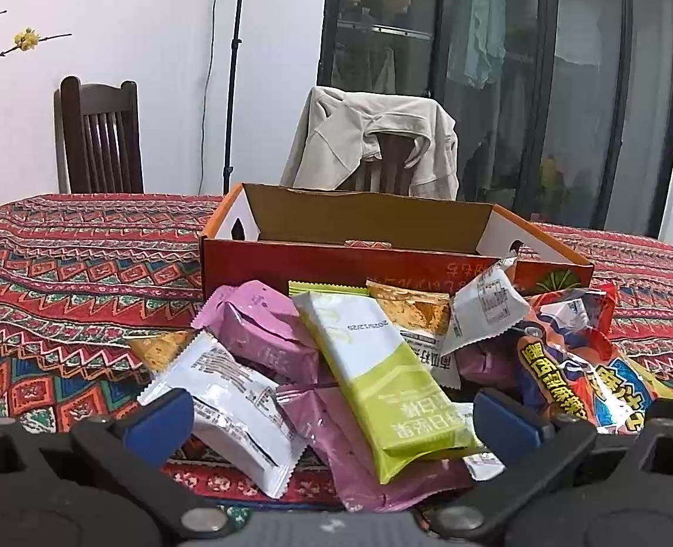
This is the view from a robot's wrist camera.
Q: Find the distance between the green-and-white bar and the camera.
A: Roughly 21 cm.
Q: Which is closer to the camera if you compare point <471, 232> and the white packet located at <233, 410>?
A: The white packet located at <233, 410>.
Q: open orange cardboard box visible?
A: Yes.
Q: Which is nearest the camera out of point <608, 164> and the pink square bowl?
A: Can't see any pink square bowl.
